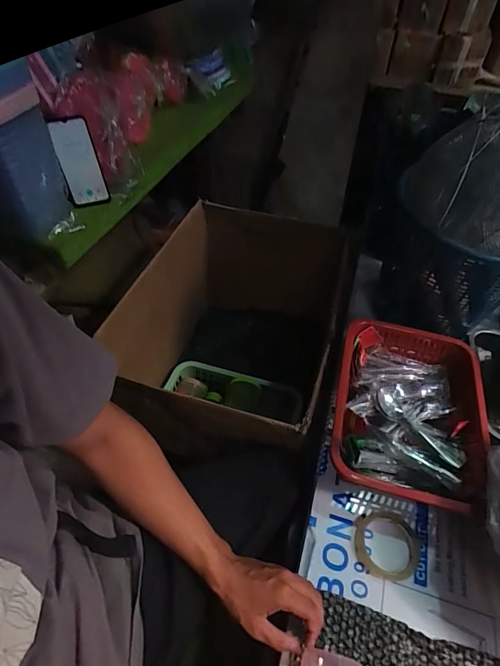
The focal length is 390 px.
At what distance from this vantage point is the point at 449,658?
0.50m

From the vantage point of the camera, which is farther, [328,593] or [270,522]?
[270,522]

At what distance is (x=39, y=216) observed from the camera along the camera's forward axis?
0.67 m

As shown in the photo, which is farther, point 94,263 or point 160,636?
point 94,263

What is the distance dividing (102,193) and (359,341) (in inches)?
23.02

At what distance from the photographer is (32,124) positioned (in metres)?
0.61

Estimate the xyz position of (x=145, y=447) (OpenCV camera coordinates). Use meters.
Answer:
(-0.123, 0.135, 0.454)

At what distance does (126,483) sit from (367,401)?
0.43 meters

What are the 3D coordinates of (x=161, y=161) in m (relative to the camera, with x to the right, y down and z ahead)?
(-0.218, -0.422, 0.972)

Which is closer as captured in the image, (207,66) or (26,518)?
(26,518)

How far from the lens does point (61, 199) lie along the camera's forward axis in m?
0.72

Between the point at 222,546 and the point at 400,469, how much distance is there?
32.0cm

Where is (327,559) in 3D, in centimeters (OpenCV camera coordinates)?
(11.7, 34.3, 57.4)

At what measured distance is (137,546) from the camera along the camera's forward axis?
46.4cm

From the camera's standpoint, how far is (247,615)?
1.550 ft

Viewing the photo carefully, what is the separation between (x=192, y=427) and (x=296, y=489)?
0.797 feet

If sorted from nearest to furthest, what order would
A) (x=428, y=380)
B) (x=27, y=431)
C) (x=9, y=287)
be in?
(x=9, y=287), (x=27, y=431), (x=428, y=380)

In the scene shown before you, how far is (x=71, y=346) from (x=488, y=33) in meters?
1.74

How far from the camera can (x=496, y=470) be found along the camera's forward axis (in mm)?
543

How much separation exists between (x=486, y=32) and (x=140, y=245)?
1399 mm

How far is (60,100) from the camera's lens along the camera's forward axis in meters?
0.66

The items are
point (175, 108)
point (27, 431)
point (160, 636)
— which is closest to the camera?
point (27, 431)

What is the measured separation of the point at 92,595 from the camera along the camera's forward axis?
399 millimetres
